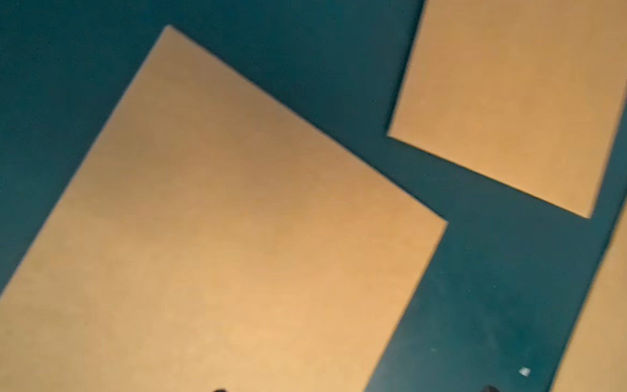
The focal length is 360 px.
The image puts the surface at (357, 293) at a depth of 0.199 m.
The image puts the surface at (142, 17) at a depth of 0.165 m.
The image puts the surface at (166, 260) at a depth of 0.175 m.
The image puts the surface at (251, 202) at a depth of 0.182 m.
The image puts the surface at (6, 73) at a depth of 0.156 m.
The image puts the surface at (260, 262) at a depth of 0.185 m.
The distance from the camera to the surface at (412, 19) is 0.194 m.
